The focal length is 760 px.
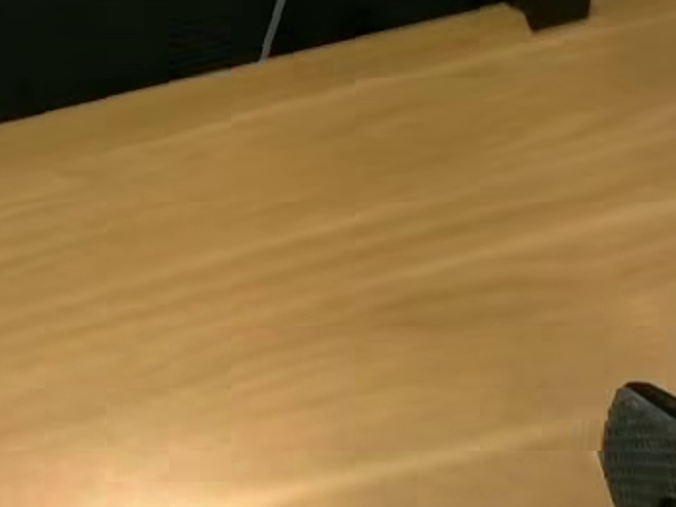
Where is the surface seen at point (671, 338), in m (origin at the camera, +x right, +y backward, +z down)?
(0.161, -0.400, 0.040)

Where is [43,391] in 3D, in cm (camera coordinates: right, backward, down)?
(-16.1, -41.0, 7.6)

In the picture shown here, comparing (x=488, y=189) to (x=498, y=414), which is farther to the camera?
(x=488, y=189)

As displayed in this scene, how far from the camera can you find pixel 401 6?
2.256 feet

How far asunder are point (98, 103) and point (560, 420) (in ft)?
1.34

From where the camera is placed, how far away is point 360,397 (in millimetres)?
393

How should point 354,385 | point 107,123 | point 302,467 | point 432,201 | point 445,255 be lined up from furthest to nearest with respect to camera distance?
point 107,123 → point 432,201 → point 445,255 → point 354,385 → point 302,467

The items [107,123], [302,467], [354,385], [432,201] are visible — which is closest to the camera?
[302,467]

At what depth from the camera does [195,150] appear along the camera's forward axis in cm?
53.3

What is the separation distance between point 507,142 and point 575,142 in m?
0.04

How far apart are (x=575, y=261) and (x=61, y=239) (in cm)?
31.5

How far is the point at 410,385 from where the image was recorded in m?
0.40

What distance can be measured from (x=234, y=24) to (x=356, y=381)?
387mm

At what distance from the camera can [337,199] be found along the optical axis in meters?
0.49

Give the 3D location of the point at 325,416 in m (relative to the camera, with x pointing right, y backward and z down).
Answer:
(-0.007, -0.387, 0.079)

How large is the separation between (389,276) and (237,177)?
0.438 feet

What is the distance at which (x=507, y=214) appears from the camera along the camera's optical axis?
465 millimetres

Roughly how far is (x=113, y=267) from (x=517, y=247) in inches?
9.48

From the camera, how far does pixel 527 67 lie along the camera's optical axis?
1.825ft

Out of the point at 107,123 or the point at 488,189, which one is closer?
the point at 488,189

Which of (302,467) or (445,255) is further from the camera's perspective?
(445,255)

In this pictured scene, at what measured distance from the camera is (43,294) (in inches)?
17.96

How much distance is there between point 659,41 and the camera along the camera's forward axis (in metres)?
0.56
